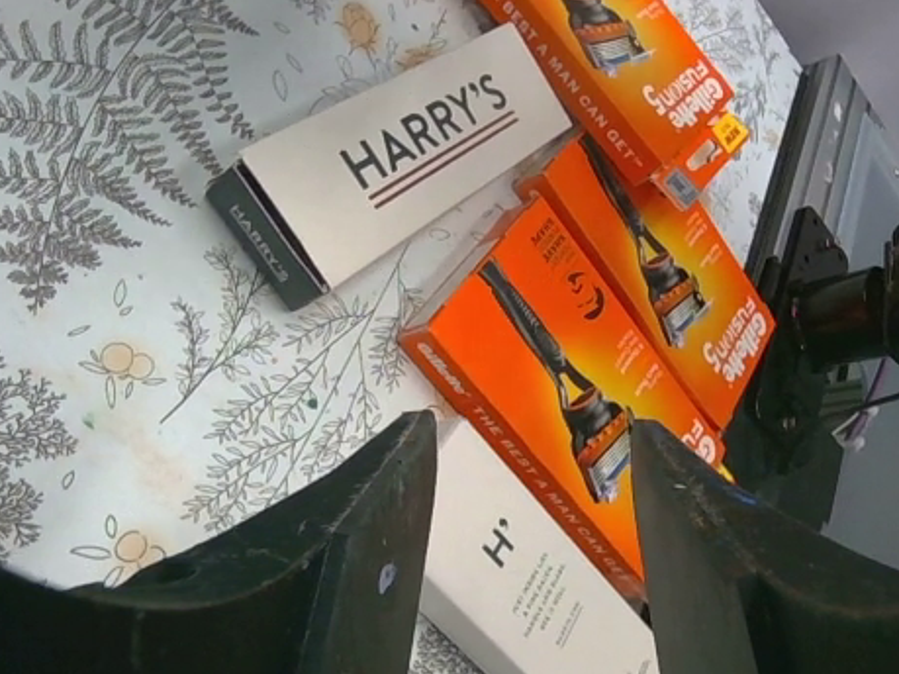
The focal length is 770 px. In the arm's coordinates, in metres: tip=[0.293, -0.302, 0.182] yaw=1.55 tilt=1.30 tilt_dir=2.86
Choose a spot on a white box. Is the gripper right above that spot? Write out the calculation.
White box: pixel (521, 602)
Spot straight below the gripper: (221, 501)
Error right in the picture ≈ 0.108 m
Error up in the picture ≈ -0.033 m
Picture right, in the arm's axes = (cos(yaw), sin(yaw)) = (cos(1.55), sin(1.55)) = (0.021, 1.000)
Picture up, in the arm's axes = (-sin(yaw), cos(yaw)) = (-1.000, 0.021)
Move = error right · picture right + error up · picture up = 0.108 · (0.021, 1.000) + (-0.033) · (-1.000, 0.021) = (0.035, 0.107) m
New position = tip + move = (0.293, -0.302) + (0.035, 0.107) = (0.328, -0.195) m
Distance to move = √(0.035² + 0.107²) = 0.113 m
Lined up (within 0.02 m)? 0.113 ≥ 0.02, so no
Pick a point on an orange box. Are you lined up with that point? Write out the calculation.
Orange box: pixel (525, 341)
Spot straight below the gripper: (221, 501)
Error right in the picture ≈ 0.115 m
Error up in the picture ≈ 0.076 m
Picture right, in the arm's axes = (cos(yaw), sin(yaw)) = (cos(1.55), sin(1.55)) = (0.021, 1.000)
Picture up, in the arm's axes = (-sin(yaw), cos(yaw)) = (-1.000, 0.021)
Move = error right · picture right + error up · picture up = 0.115 · (0.021, 1.000) + 0.076 · (-1.000, 0.021) = (-0.074, 0.117) m
New position = tip + move = (0.293, -0.302) + (-0.074, 0.117) = (0.219, -0.185) m
Distance to move = √((-0.074)² + 0.117²) = 0.138 m
Lined up (within 0.02 m)? 0.138 ≥ 0.02, so no
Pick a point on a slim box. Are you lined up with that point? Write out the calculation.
Slim box: pixel (668, 265)
Spot straight below the gripper: (221, 501)
Error right in the picture ≈ 0.217 m
Error up in the picture ≈ 0.144 m
Picture right, in the arm's axes = (cos(yaw), sin(yaw)) = (cos(1.55), sin(1.55)) = (0.021, 1.000)
Picture up, in the arm's axes = (-sin(yaw), cos(yaw)) = (-1.000, 0.021)
Move = error right · picture right + error up · picture up = 0.217 · (0.021, 1.000) + 0.144 · (-1.000, 0.021) = (-0.139, 0.220) m
New position = tip + move = (0.293, -0.302) + (-0.139, 0.220) = (0.154, -0.082) m
Distance to move = √((-0.139)² + 0.220²) = 0.260 m
Lined up (within 0.02 m)? 0.260 ≥ 0.02, so no
